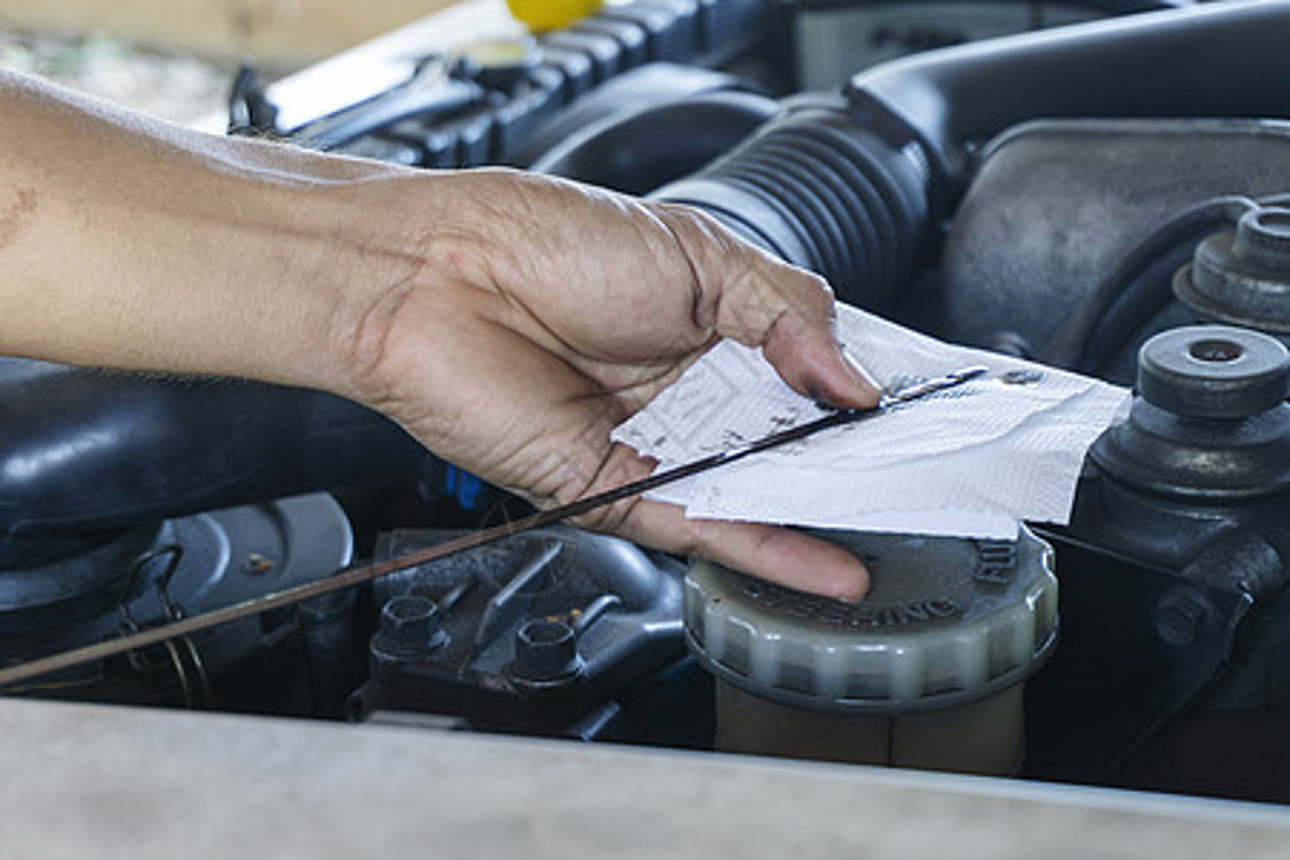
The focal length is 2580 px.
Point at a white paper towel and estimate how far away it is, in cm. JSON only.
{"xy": [890, 451], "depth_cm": 66.0}
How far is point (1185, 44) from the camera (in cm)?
93.2
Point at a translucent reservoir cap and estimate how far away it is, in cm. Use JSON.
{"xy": [890, 632], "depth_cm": 59.9}
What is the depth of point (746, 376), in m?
0.735
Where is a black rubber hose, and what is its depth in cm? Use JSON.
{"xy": [821, 199], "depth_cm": 88.0}
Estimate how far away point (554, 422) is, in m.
0.729
